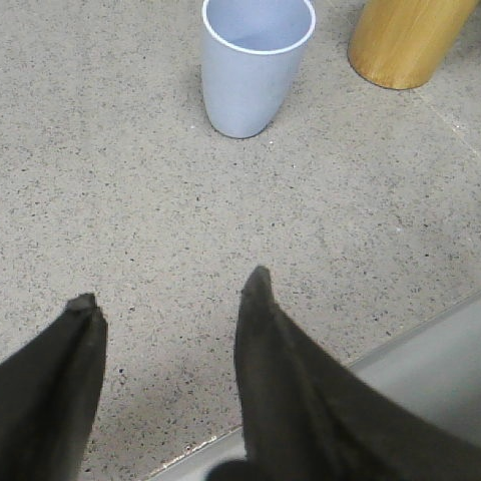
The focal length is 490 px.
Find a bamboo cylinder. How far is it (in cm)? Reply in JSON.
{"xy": [403, 39], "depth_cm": 40.9}
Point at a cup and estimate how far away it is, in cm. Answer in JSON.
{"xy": [254, 39], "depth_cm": 39.7}
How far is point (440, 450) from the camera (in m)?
0.064
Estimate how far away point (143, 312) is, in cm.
34.2
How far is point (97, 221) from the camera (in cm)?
37.6
